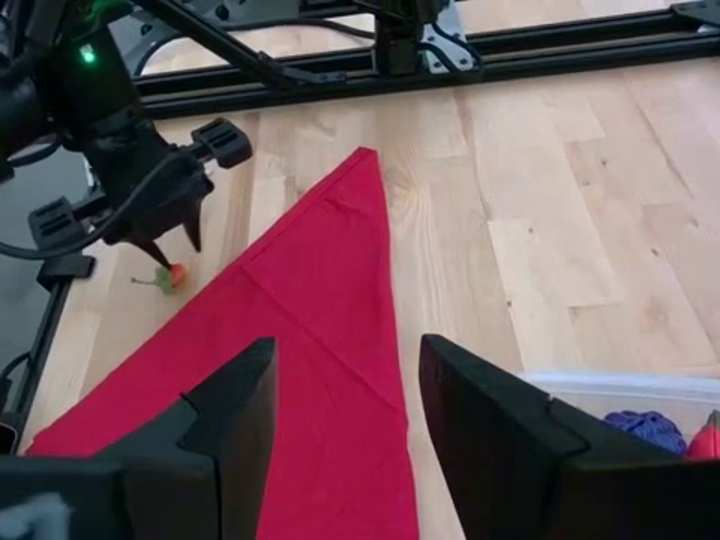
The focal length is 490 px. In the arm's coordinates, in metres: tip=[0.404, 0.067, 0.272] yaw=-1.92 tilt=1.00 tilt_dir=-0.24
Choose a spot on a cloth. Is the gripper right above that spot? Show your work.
Cloth: at (303, 291)
Going straight down, the gripper lands at: (386, 536)
Error right in the picture ≈ -0.056 m
Error up in the picture ≈ 0.200 m
Picture right, in the arm's axes = (cos(yaw), sin(yaw)) = (cos(-1.92), sin(-1.92)) = (-0.342, -0.940)
Picture up, in the arm's axes = (-sin(yaw), cos(yaw)) = (0.940, -0.342)
Move = error right × picture right + error up × picture up = -0.056 × (-0.342, -0.940) + 0.200 × (0.940, -0.342) = (0.207, -0.016) m
New position = tip + move = (0.404, 0.067) + (0.207, -0.016) = (0.611, 0.051) m
Distance to move = √(0.207² + (-0.016)²) = 0.208 m
Lined up (within 0.02 m)? 0.208 ≥ 0.02, so no
